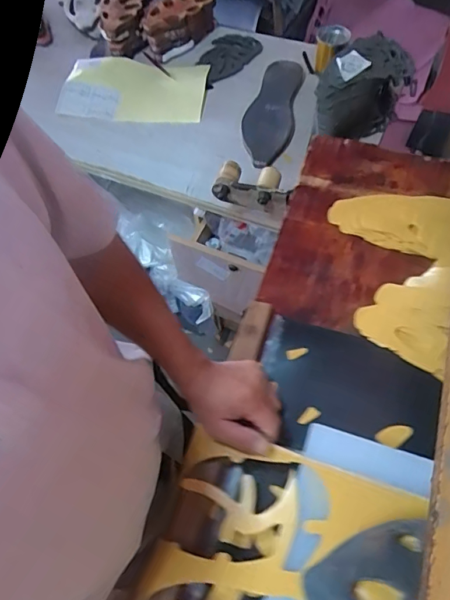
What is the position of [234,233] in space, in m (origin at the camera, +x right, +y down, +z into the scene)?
(0.022, -0.150, 1.029)

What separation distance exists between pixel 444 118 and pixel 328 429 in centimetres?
140.4

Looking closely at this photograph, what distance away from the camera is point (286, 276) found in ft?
2.280

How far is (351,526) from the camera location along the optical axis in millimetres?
491

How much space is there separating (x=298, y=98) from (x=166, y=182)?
457mm

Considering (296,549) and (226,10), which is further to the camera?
(226,10)

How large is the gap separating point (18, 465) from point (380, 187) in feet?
2.254

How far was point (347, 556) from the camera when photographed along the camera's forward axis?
1.512ft

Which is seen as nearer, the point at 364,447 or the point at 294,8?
the point at 364,447

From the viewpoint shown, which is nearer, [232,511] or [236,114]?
[232,511]

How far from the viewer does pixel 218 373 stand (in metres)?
0.561

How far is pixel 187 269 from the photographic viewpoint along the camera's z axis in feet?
3.500

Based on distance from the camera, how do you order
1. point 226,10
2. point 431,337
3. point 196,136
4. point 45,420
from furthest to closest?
1. point 226,10
2. point 196,136
3. point 431,337
4. point 45,420

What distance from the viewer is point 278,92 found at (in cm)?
110.6

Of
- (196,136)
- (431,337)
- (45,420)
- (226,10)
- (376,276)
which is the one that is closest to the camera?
(45,420)

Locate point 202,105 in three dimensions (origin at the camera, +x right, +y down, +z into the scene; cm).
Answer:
(-5.5, -48.2, 112.9)

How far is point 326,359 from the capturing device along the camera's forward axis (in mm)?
622

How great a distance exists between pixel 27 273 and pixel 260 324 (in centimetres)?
39.7

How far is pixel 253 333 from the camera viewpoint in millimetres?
632

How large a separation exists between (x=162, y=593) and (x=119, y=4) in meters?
1.324

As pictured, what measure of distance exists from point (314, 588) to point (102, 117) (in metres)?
1.076

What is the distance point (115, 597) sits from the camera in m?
0.533

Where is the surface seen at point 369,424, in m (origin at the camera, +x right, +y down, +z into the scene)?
(0.181, 0.157, 0.573)
